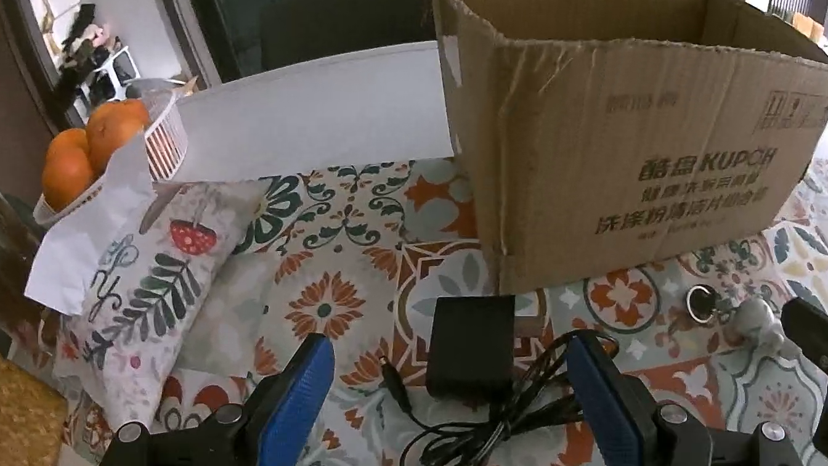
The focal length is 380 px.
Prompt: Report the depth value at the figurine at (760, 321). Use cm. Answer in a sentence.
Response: The figurine at (760, 321) lies at roughly 16.1 cm from the camera.

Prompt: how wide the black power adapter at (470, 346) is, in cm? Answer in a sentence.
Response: Width-wise, the black power adapter at (470, 346) comes in at 4.1 cm.

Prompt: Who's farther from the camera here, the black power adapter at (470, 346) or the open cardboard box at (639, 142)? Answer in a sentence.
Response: Depth comparison of the black power adapter at (470, 346) and the open cardboard box at (639, 142): the farther is the black power adapter.

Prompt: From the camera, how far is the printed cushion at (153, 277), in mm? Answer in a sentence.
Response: Seen from the camera, the printed cushion at (153, 277) lies at a depth of 195 mm.

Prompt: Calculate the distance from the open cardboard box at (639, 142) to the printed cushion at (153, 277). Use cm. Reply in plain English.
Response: Straight-line distance, the open cardboard box at (639, 142) to the printed cushion at (153, 277): 28.8 cm.

